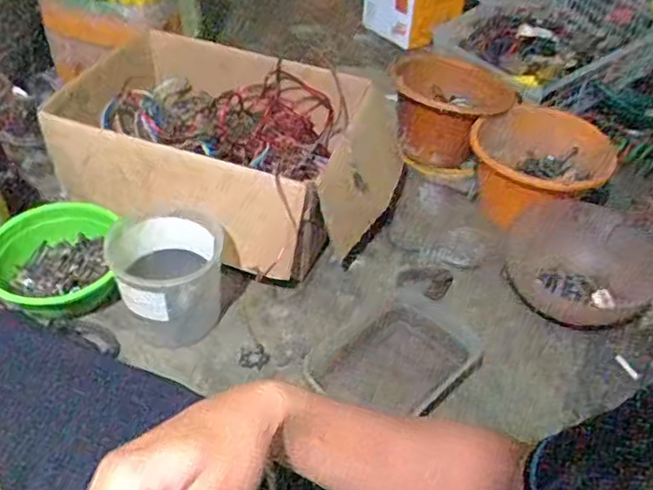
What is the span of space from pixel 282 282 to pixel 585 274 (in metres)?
0.52

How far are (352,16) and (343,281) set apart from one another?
92.4cm

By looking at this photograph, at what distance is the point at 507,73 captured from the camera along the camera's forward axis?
1226mm

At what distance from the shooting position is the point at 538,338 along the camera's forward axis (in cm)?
99.7

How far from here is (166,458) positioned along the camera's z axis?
0.993ft

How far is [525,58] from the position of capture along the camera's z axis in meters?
1.28

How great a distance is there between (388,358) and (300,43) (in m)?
1.07

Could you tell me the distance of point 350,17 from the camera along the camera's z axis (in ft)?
5.58

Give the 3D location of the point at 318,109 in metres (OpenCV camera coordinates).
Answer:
(-0.015, -0.257, 1.184)

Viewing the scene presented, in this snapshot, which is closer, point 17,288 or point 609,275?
point 17,288

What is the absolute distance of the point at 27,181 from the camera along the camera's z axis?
46.82 inches

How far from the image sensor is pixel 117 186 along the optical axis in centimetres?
104.3

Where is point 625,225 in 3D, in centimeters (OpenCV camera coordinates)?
(53.9, -3.5, 113.6)

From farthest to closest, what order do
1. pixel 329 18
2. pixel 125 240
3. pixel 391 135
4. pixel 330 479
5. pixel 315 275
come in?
pixel 329 18 → pixel 391 135 → pixel 315 275 → pixel 125 240 → pixel 330 479

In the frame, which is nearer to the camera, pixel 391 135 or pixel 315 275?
pixel 315 275

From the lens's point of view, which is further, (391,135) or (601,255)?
(391,135)

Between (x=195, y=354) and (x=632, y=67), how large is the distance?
1.10 m

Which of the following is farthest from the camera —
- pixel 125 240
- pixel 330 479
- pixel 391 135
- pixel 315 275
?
pixel 391 135

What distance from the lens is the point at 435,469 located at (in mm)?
407

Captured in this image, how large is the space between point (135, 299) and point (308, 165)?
0.46 meters

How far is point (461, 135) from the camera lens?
121.2 centimetres

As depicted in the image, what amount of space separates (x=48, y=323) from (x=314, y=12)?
1.14 m

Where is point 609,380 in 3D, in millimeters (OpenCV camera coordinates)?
(430, 206, 956)
